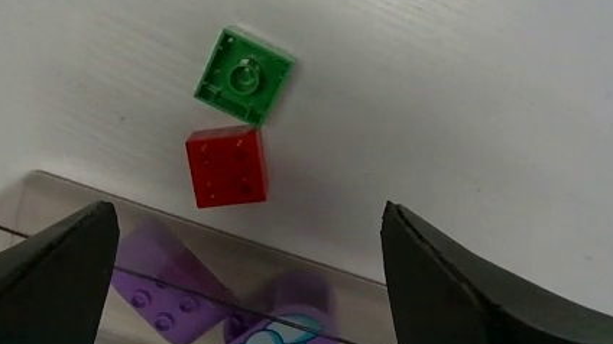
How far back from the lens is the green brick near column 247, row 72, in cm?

23.7 cm.

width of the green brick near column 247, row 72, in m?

0.032 m.

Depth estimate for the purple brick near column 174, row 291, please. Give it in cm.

26.6 cm.

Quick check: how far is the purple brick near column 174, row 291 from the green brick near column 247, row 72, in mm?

109 mm.

